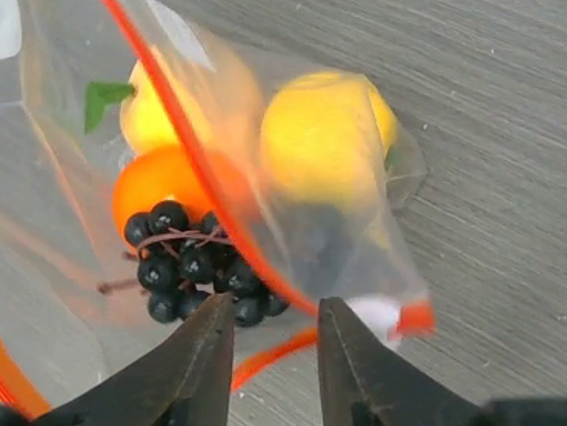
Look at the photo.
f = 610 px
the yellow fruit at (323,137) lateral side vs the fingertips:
right
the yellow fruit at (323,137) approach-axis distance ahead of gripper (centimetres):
15.2
